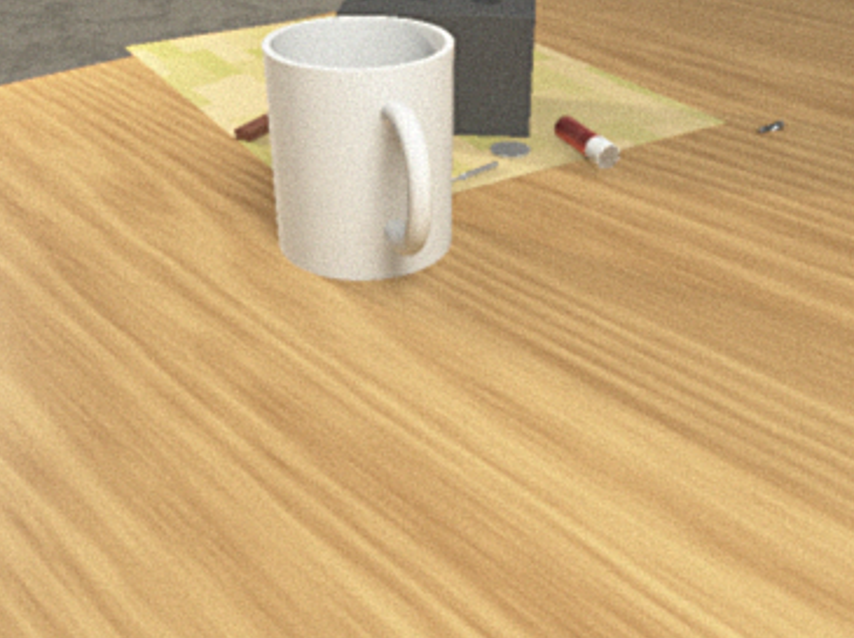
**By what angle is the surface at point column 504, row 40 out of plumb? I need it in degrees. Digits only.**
0

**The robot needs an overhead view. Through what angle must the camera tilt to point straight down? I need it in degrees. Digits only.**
58

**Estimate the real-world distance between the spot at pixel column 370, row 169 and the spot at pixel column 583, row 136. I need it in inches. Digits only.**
7.3

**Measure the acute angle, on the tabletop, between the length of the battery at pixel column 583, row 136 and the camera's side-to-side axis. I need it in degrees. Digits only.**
67

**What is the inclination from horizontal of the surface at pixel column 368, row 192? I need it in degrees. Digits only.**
90

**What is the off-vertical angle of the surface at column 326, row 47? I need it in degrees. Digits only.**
0

